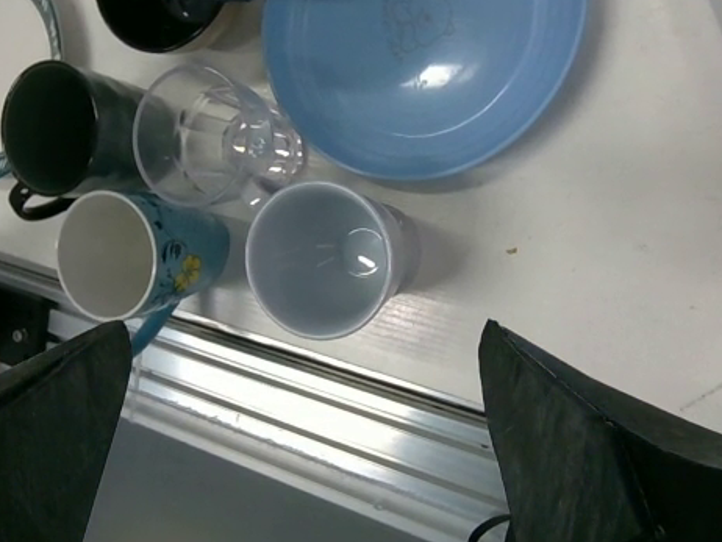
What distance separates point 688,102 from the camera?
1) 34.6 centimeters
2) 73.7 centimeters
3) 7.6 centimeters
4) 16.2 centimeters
1)

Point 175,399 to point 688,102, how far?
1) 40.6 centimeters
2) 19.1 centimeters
1)

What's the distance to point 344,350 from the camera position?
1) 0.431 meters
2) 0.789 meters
1)

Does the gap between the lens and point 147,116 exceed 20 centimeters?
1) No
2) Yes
2)

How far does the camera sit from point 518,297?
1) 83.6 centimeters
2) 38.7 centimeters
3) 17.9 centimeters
2)

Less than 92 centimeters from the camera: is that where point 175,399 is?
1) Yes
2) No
1)

